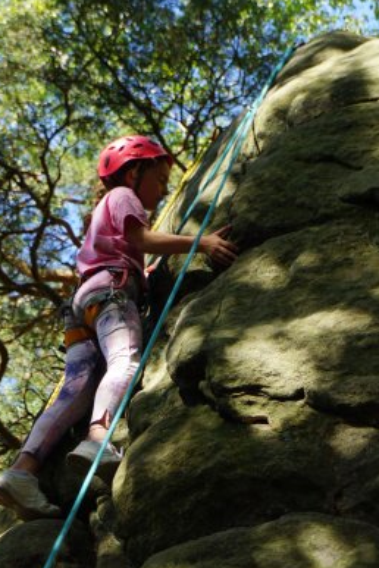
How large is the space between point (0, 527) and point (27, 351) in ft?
19.8

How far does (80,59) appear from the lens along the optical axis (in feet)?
30.1

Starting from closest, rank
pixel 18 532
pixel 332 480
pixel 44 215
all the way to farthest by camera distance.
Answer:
pixel 332 480
pixel 18 532
pixel 44 215

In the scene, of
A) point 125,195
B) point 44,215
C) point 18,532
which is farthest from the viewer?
point 44,215

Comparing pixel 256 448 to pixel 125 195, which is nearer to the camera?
pixel 256 448

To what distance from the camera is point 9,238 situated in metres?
8.92

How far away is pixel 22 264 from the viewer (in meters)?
9.06

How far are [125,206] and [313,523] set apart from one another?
1.99 m

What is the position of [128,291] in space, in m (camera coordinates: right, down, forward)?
(-0.27, 0.03, 4.13)

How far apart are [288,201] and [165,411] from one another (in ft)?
3.59

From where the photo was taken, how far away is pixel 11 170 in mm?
8648

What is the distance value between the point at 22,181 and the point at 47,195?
0.28m

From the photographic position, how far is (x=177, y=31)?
9.27m

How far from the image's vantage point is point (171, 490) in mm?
2913

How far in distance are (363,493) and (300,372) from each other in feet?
1.71

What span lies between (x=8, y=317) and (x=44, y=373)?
29.4 inches

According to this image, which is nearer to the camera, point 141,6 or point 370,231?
point 370,231

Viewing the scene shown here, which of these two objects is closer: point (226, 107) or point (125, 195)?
point (125, 195)

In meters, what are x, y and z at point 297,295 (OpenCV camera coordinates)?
(0.40, 0.04, 3.42)

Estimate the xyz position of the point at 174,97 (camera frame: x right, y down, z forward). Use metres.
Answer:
(-0.16, -1.96, 9.64)

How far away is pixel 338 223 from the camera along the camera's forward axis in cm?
371

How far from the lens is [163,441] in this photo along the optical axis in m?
3.13

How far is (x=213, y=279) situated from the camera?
406cm
